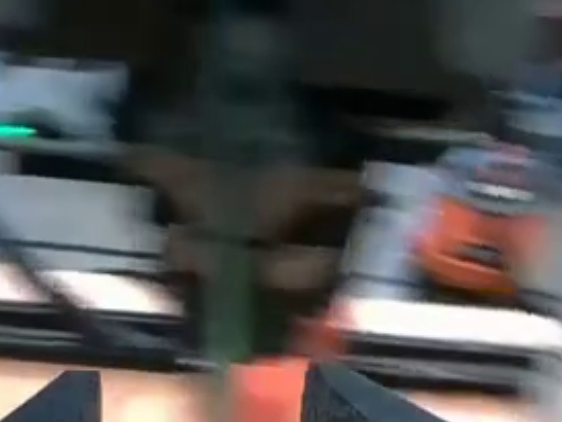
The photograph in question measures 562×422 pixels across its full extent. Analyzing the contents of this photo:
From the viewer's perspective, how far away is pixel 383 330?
0.716 meters

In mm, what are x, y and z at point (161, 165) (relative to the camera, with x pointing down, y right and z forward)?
(-10, -26, 142)

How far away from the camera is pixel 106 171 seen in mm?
990

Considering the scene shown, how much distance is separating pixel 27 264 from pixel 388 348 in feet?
1.195

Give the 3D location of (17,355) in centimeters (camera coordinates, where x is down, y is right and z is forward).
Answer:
(12.7, -23.3, 55.3)

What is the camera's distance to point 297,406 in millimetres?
513

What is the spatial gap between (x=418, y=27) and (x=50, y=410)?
0.080 m

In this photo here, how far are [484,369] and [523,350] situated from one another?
71 millimetres

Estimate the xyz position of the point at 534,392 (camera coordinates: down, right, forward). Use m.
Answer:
(0.176, 0.238, 0.684)

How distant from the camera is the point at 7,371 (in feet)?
1.749

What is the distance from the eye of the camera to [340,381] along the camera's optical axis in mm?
98

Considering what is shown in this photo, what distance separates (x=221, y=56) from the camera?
0.114 meters

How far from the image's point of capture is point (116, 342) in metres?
0.576

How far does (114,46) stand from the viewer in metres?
0.115

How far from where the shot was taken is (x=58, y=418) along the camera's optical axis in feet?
0.249

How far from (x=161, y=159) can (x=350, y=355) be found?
1.814 feet
